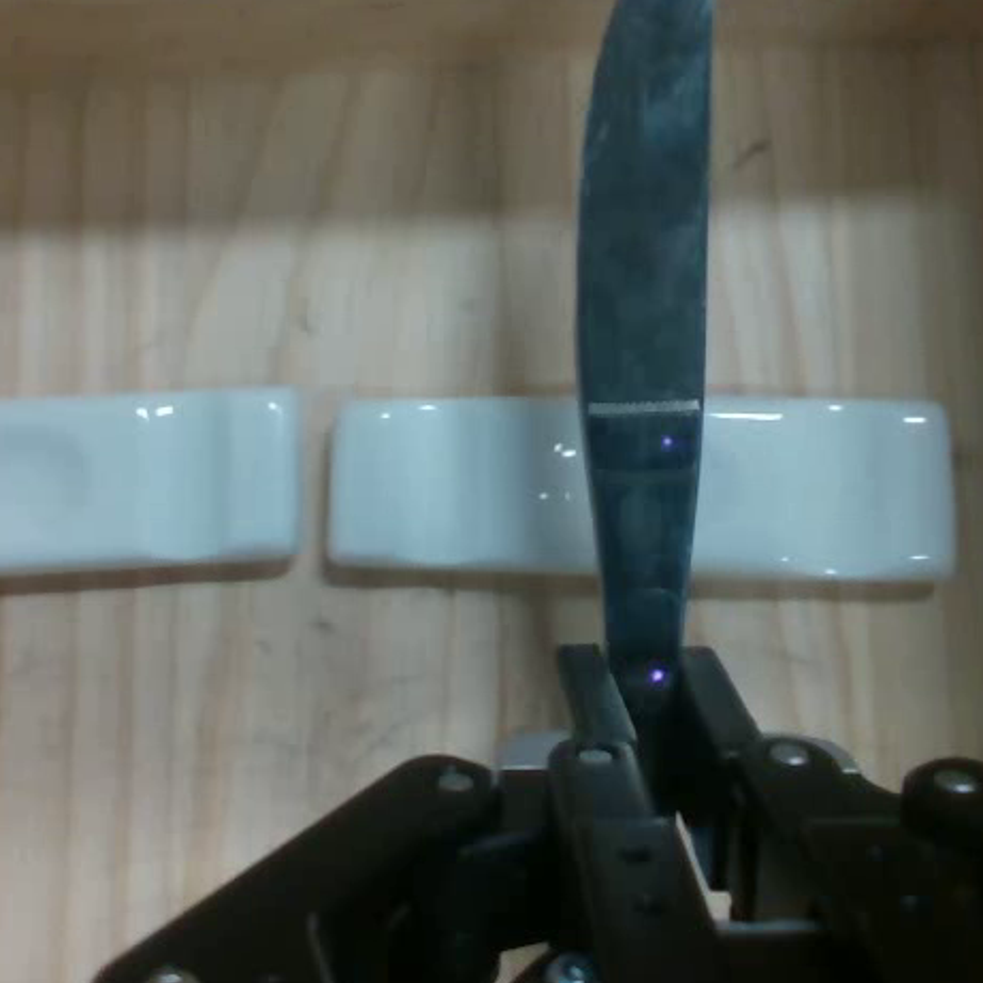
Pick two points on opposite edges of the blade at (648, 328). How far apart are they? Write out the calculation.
Real size ≈ 1.7 cm
Endpoints: (579, 327), (705, 329)
Size in the image = sqrt((705 - 579)^2 + (329 - 327)^2) = 126 px
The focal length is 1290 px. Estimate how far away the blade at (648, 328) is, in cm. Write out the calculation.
Distance = focal length * real size / size in the image = 1290 * 1.7 / 126 = 17.4 cm
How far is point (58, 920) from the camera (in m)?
0.243
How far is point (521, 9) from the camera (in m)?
0.249
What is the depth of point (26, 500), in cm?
24.8
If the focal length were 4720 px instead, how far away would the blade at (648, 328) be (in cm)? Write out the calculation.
Distance = focal length * real size / size in the image = 4720 * 1.7 / 126 = 63.7 cm
